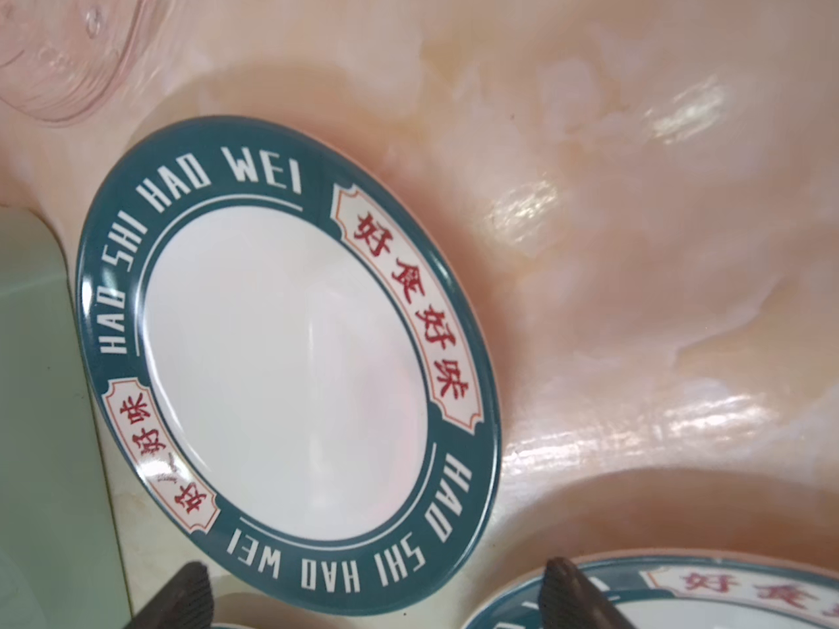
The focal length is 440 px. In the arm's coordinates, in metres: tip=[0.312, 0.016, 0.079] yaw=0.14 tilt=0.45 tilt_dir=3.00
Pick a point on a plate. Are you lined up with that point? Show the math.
Plate: pixel (286, 352)
Where the gripper would land: (444, 437)
Error right in the picture: about -0.067 m
Error up in the picture: about 0.013 m
Picture right, in the arm's axes = (cos(yaw), sin(yaw)) = (cos(0.14), sin(0.14)) = (0.990, 0.140)
Picture up, in the arm's axes = (-sin(yaw), cos(yaw)) = (-0.140, 0.990)
Move = error right * picture right + error up * picture up = -0.067 * (0.990, 0.140) + 0.013 * (-0.140, 0.990) = (-0.068, 0.003) m
Target = tip + move = (0.312, 0.016) + (-0.068, 0.003) = (0.244, 0.019) m
Distance to move = sqrt((-0.068)^2 + 0.003^2) = 0.068 m
Lined up (within 0.02 m)? 0.068 >= 0.02, so no
